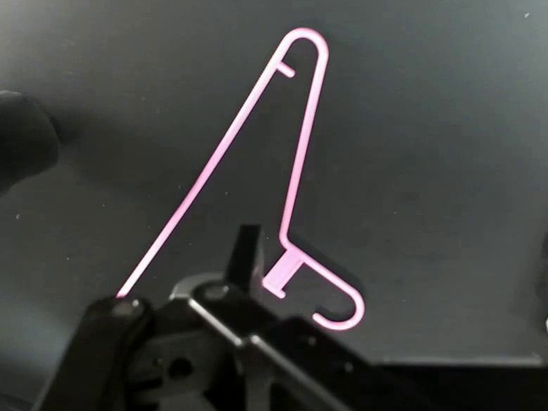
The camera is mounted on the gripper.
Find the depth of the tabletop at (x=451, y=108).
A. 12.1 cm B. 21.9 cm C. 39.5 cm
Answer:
C.
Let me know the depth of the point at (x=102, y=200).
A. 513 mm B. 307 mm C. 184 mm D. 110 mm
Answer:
A.
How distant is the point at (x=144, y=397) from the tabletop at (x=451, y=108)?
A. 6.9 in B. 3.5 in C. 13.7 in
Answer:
C.
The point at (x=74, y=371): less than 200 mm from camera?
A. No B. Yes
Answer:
B.
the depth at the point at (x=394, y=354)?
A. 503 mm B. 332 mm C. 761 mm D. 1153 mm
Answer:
A.
